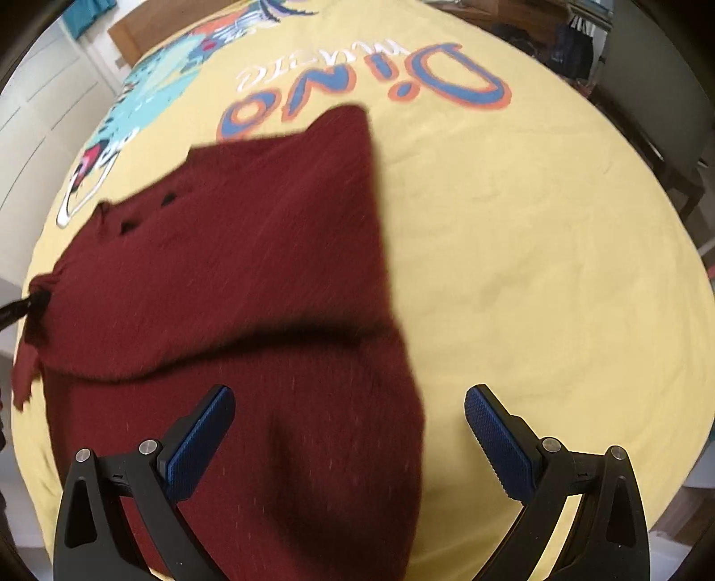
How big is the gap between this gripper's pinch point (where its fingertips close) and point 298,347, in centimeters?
4.0

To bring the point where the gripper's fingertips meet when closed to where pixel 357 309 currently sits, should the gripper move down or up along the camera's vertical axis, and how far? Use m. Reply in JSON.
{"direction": "up", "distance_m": 0.034}

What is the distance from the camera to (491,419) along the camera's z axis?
85mm

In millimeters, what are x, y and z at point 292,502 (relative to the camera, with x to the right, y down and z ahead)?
(-35, 112, 126)

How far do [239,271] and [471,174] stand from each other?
177 millimetres

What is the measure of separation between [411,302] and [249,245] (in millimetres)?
107

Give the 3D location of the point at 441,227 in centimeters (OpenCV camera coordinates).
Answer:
(5.7, -5.0, 16.7)

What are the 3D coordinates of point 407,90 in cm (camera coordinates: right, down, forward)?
(5.6, -22.0, 21.7)

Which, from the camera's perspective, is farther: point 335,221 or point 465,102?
point 465,102

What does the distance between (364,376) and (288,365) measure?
0.043 m

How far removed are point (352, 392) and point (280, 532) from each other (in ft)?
0.335

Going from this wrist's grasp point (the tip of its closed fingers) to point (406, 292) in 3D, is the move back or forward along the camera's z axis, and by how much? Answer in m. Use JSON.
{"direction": "forward", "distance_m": 0.029}

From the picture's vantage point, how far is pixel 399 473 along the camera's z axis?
0.123 meters

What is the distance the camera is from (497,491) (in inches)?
4.50

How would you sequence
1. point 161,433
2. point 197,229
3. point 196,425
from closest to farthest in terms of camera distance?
point 196,425 < point 161,433 < point 197,229

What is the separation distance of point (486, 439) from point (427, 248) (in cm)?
11.6

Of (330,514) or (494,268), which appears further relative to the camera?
(494,268)

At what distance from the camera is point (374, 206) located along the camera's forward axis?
0.549 feet

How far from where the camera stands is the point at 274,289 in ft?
0.490

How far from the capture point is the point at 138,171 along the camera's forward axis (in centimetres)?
26.8

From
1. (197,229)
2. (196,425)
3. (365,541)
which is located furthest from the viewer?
(197,229)

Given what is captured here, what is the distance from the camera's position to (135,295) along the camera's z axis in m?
0.182

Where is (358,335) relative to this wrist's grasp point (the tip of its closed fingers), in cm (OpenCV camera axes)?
(0.2, -2.0, 1.8)

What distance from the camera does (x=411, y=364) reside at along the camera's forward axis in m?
0.146

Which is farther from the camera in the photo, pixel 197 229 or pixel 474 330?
pixel 197 229

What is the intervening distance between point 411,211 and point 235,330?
134 millimetres

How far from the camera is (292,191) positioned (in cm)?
16.5
